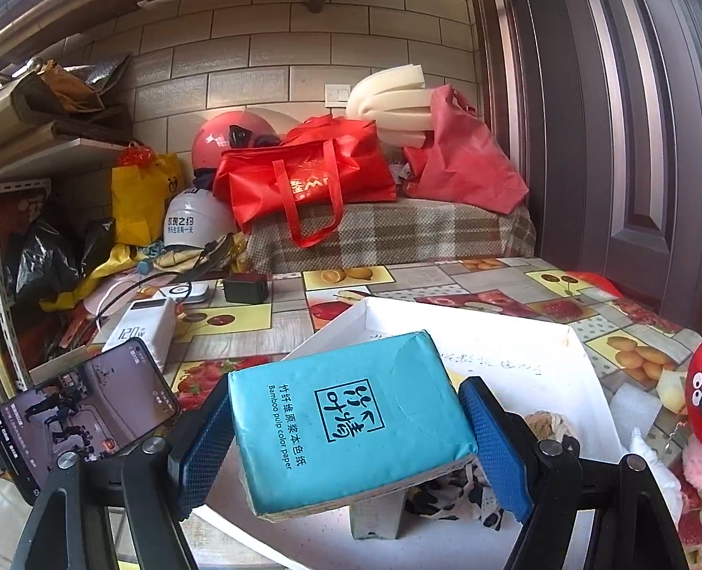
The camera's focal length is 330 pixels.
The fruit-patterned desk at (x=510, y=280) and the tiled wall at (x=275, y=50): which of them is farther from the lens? The tiled wall
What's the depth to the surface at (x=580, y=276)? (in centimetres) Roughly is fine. ~78 centimetres
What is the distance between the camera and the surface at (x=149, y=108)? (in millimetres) ~842 millimetres
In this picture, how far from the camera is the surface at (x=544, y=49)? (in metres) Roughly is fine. ~0.64 metres
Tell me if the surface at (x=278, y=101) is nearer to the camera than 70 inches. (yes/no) Yes
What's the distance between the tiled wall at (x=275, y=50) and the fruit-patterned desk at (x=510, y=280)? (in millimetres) ~994 millimetres
